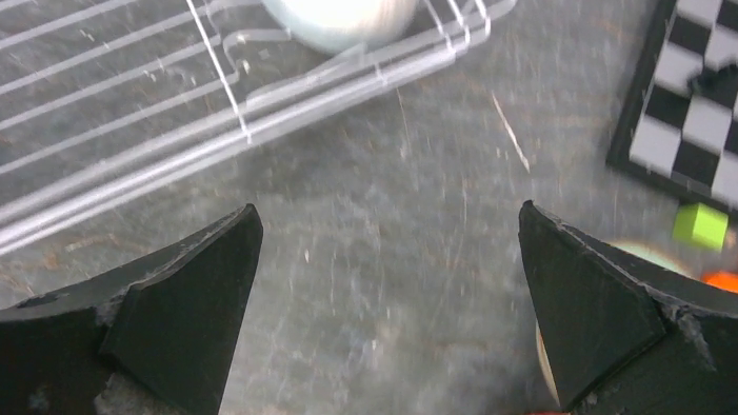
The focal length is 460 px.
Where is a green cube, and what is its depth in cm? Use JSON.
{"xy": [701, 222], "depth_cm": 34.3}
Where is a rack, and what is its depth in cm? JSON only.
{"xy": [131, 73], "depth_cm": 35.5}
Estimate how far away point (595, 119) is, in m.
0.38
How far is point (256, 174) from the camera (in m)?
0.35
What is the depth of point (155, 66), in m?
0.36
